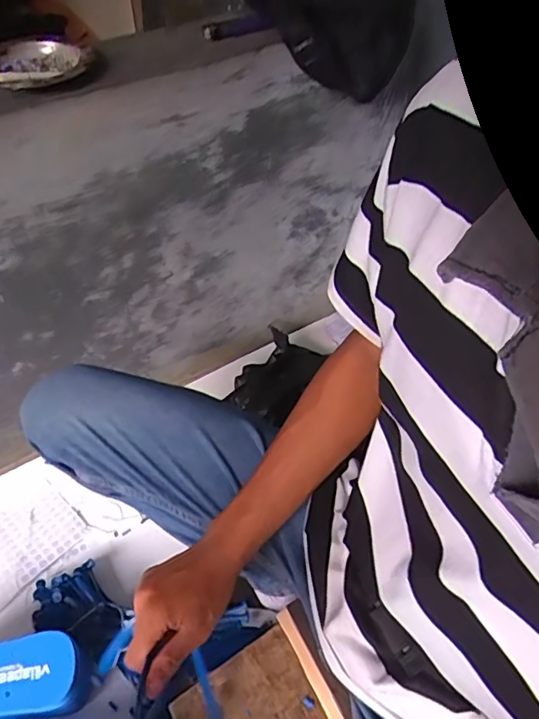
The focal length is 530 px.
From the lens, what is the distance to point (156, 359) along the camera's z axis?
84.1 centimetres

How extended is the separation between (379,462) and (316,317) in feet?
1.99

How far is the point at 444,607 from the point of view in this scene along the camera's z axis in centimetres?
32.9

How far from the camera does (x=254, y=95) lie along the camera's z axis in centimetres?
62.9

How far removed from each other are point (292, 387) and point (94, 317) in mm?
311

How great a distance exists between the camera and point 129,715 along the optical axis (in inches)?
24.83

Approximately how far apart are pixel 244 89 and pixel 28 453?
2.002 feet

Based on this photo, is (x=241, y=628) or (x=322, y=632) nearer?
(x=322, y=632)

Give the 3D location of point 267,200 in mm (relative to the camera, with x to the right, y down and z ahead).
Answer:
(-3, -226, 753)

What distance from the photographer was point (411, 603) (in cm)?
33.9

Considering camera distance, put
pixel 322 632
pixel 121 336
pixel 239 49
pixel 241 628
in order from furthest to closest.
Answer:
pixel 121 336 > pixel 241 628 > pixel 239 49 > pixel 322 632

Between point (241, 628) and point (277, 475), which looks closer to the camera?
point (277, 475)

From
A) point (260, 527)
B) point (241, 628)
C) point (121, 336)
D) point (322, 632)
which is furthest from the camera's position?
point (121, 336)

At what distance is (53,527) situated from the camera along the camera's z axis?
76.0 centimetres

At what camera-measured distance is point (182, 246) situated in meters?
0.72

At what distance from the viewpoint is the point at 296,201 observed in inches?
31.02

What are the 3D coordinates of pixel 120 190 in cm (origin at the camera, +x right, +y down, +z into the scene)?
(-17.3, -19.6, 60.7)

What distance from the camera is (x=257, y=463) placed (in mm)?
530

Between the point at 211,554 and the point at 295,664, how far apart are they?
0.21 meters

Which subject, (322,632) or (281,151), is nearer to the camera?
(322,632)

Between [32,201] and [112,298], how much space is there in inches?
7.11

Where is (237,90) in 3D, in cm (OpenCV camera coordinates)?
(-3.7, -31.1, 61.0)

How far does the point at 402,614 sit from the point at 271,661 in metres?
0.31
